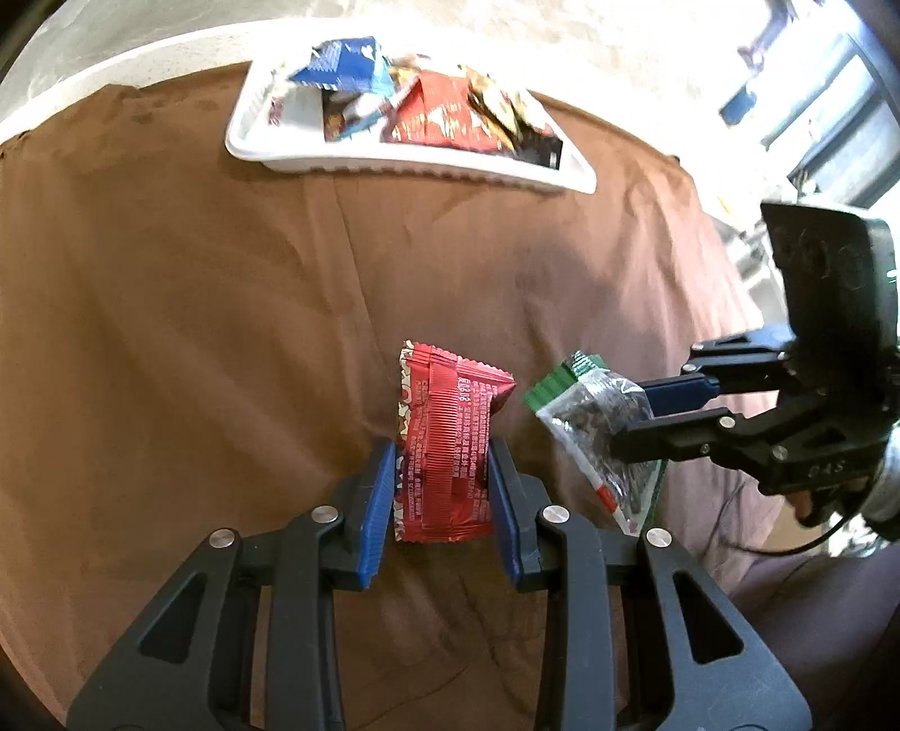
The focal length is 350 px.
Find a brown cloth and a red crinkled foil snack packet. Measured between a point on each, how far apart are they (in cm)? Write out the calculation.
Brown cloth: pixel (168, 337), depth ≈ 12.2 cm
Red crinkled foil snack packet: pixel (446, 443), depth ≈ 11.0 cm
Offset across the image ≈ 13.4 cm
Depth offset = 12.2 − 11.0 = 1.2 cm
Total distance = √(offset across the image² + depth offset²) = √(13.4² + 1.2²) = 13.5 cm
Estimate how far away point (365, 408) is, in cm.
14.5
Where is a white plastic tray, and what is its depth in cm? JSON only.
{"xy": [410, 166], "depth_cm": 20.2}
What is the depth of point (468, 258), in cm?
19.8
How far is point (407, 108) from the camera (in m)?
0.193
